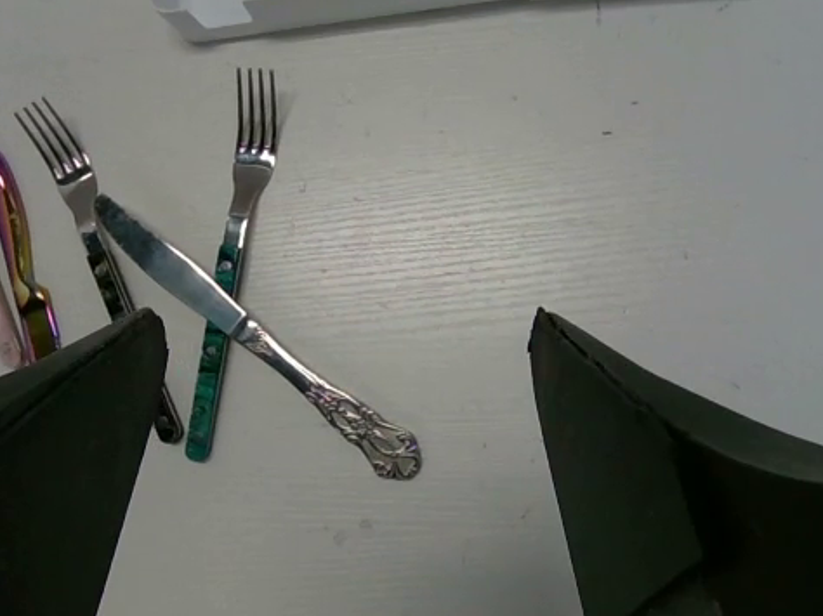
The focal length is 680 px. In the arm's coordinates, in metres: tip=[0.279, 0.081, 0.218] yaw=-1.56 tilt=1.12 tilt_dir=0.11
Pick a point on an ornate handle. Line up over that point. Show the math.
Ornate handle: pixel (256, 335)
Going straight down, the gripper lands at: (443, 372)
Error right in the picture ≈ -0.100 m
Error up in the picture ≈ 0.019 m
Picture right, in the arm's axes = (cos(yaw), sin(yaw)) = (cos(-1.56), sin(-1.56)) = (0.011, -1.000)
Picture up, in the arm's axes = (-sin(yaw), cos(yaw)) = (1.000, 0.011)
Move = error right * picture right + error up * picture up = -0.100 * (0.011, -1.000) + 0.019 * (1.000, 0.011) = (0.018, 0.100) m
Target = tip + move = (0.279, 0.081) + (0.018, 0.100) = (0.297, 0.181) m
Distance to move = sqrt(0.018^2 + 0.100^2) = 0.102 m
Already lined up (within 0.02 m)? 0.102 >= 0.02, so no
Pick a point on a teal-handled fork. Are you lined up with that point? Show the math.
Teal-handled fork: pixel (233, 276)
Going straight down, the gripper lands at: (443, 372)
Error right in the picture ≈ -0.112 m
Error up in the picture ≈ 0.051 m
Picture right, in the arm's axes = (cos(yaw), sin(yaw)) = (cos(-1.56), sin(-1.56)) = (0.011, -1.000)
Picture up, in the arm's axes = (-sin(yaw), cos(yaw)) = (1.000, 0.011)
Move = error right * picture right + error up * picture up = -0.112 * (0.011, -1.000) + 0.051 * (1.000, 0.011) = (0.050, 0.113) m
Target = tip + move = (0.279, 0.081) + (0.050, 0.113) = (0.329, 0.194) m
Distance to move = sqrt(0.050^2 + 0.113^2) = 0.124 m
Lined up (within 0.02 m)? 0.124 >= 0.02, so no
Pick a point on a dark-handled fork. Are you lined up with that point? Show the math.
Dark-handled fork: pixel (82, 196)
Going straight down, the gripper lands at: (443, 372)
Error right in the picture ≈ -0.211 m
Error up in the picture ≈ 0.102 m
Picture right, in the arm's axes = (cos(yaw), sin(yaw)) = (cos(-1.56), sin(-1.56)) = (0.011, -1.000)
Picture up, in the arm's axes = (-sin(yaw), cos(yaw)) = (1.000, 0.011)
Move = error right * picture right + error up * picture up = -0.211 * (0.011, -1.000) + 0.102 * (1.000, 0.011) = (0.100, 0.212) m
Target = tip + move = (0.279, 0.081) + (0.100, 0.212) = (0.379, 0.293) m
Distance to move = sqrt(0.100^2 + 0.212^2) = 0.234 m
Lined up (within 0.02 m)? 0.234 >= 0.02, so no
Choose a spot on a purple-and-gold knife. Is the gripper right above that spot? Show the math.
Purple-and-gold knife: pixel (13, 233)
Going straight down, the gripper lands at: (443, 372)
Error right in the picture ≈ -0.252 m
Error up in the picture ≈ 0.081 m
Picture right, in the arm's axes = (cos(yaw), sin(yaw)) = (cos(-1.56), sin(-1.56)) = (0.011, -1.000)
Picture up, in the arm's axes = (-sin(yaw), cos(yaw)) = (1.000, 0.011)
Move = error right * picture right + error up * picture up = -0.252 * (0.011, -1.000) + 0.081 * (1.000, 0.011) = (0.078, 0.253) m
Target = tip + move = (0.279, 0.081) + (0.078, 0.253) = (0.357, 0.334) m
Distance to move = sqrt(0.078^2 + 0.253^2) = 0.265 m
Lined up (within 0.02 m)? 0.265 >= 0.02, so no
